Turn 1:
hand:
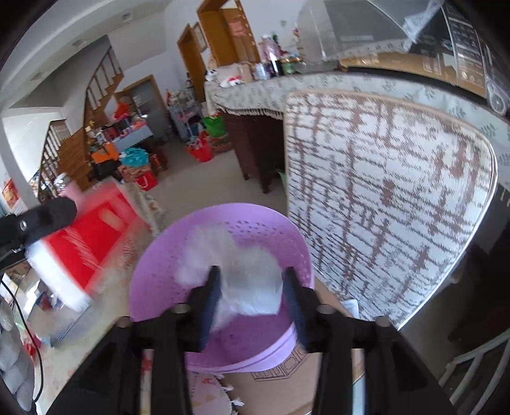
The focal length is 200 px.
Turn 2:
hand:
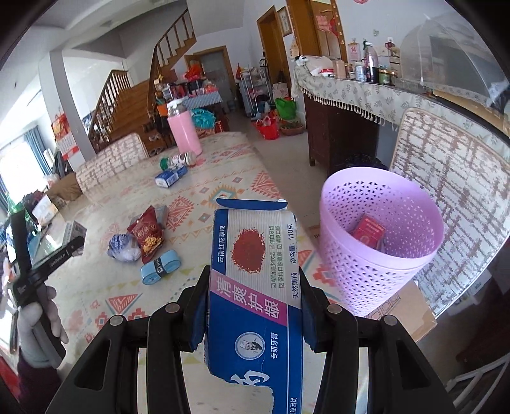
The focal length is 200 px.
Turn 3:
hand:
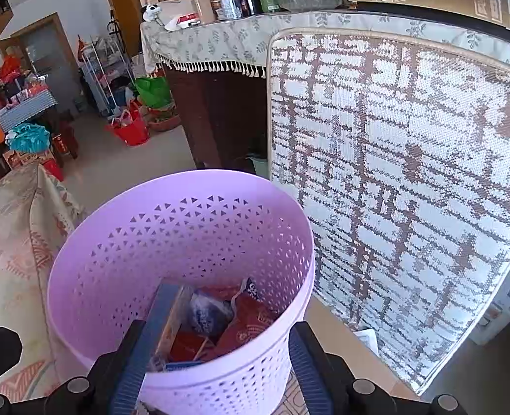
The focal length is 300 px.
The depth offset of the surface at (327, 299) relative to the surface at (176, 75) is -0.86 m.
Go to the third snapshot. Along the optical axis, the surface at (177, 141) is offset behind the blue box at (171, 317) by 2.07 m.
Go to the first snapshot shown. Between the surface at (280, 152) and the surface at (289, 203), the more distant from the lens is the surface at (280, 152).
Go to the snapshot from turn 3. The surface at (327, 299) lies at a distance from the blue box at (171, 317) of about 0.33 m.
